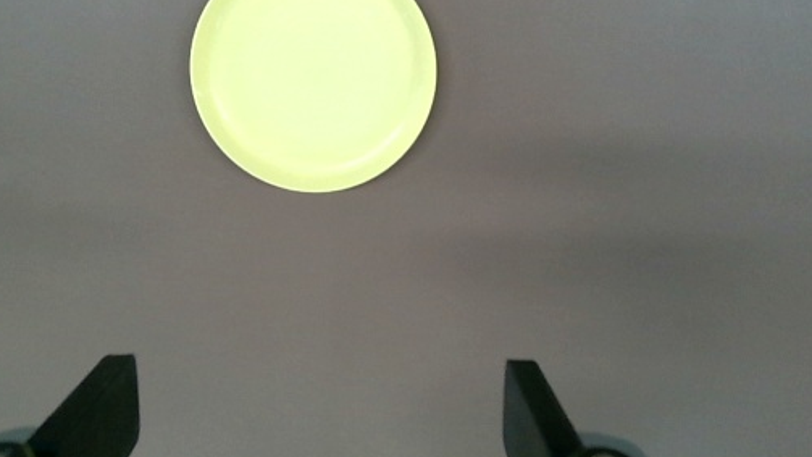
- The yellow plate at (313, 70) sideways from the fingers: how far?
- Approximately 0.03 meters to the left.
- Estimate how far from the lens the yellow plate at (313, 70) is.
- It's 0.48 meters away.
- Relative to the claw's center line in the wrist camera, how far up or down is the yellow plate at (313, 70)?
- Move 0.08 meters up.
